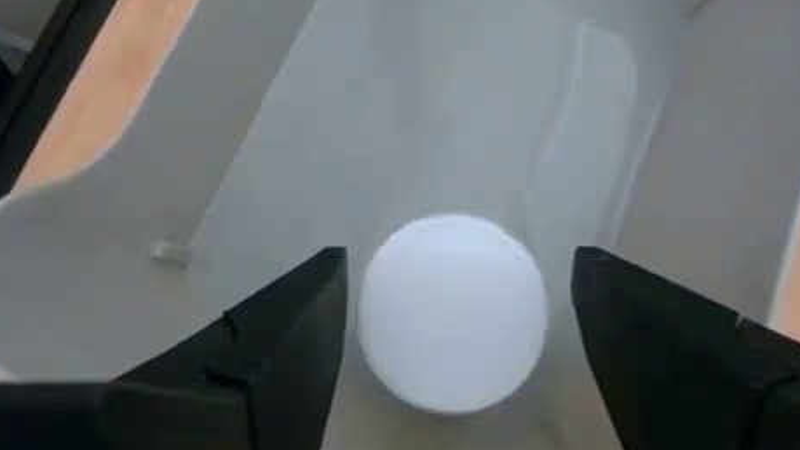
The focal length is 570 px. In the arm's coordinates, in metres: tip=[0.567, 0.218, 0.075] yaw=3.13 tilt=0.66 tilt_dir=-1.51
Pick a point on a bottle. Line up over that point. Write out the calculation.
Bottle: at (454, 313)
Spot straight below the gripper: (457, 267)
Gap right in the image ≈ -0.001 m
Gap up in the image ≈ -0.009 m
Image right, in the arm's axes = (cos(yaw), sin(yaw)) = (cos(3.13), sin(3.13)) = (-1.000, 0.012)
Image up, in the arm's axes = (-sin(yaw), cos(yaw)) = (-0.012, -1.000)
Move = gap right × image right + gap up × image up = -0.001 × (-1.000, 0.012) + (-0.009) × (-0.012, -1.000) = (0.001, 0.009) m
New position = tip + move = (0.567, 0.218) + (0.001, 0.009) = (0.568, 0.227) m
Length of the move = √(0.001² + 0.009²) = 0.009 m
Lined up before the move (within 0.02 m)? 0.009 < 0.02, so yes
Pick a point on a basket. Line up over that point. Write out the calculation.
Basket: at (279, 152)
Spot straight below the gripper: (457, 267)
Gap right in the image ≈ -0.055 m
Gap up in the image ≈ 0.047 m
Image right, in the arm's axes = (cos(yaw), sin(yaw)) = (cos(3.13), sin(3.13)) = (-1.000, 0.012)
Image up, in the arm's axes = (-sin(yaw), cos(yaw)) = (-0.012, -1.000)
Move = gap right × image right + gap up × image up = -0.055 × (-1.000, 0.012) + 0.047 × (-0.012, -1.000) = (0.054, -0.048) m
New position = tip + move = (0.567, 0.218) + (0.054, -0.048) = (0.621, 0.170) m
Length of the move = √(0.054² + (-0.048)²) = 0.072 m
Lined up before the move (within 0.02 m)? 0.072 ≥ 0.02, so no
